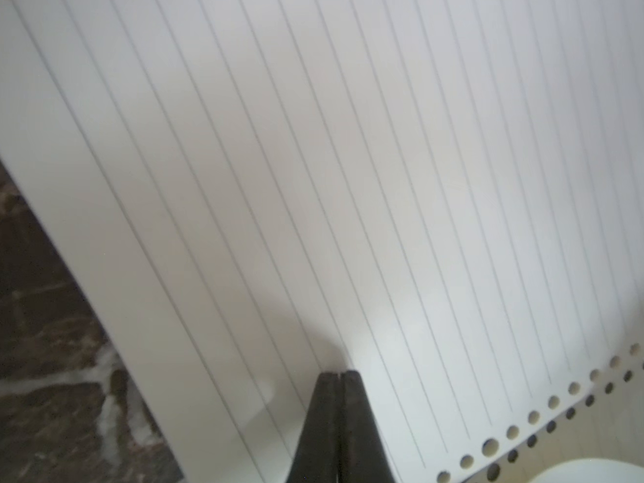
Within 2.8 centimetres, is the end effector aimed at the white notebook at (420,148)?
[1] No
[2] Yes
[1] No
Ignoring left-right and up-down, how far ahead of the fingers along the gripper's axis is the white notebook at (420,148)?
[1] 5.7 centimetres
[2] 1.4 centimetres
[3] 11.4 centimetres
[4] 2.9 centimetres
[4] 2.9 centimetres
